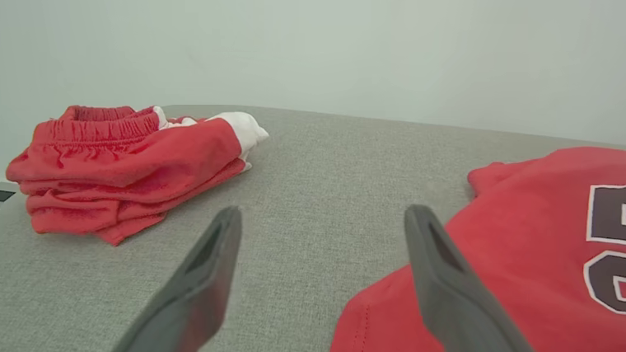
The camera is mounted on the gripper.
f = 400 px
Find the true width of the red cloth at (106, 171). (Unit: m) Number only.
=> 0.124
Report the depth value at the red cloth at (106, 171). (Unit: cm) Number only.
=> 25.4
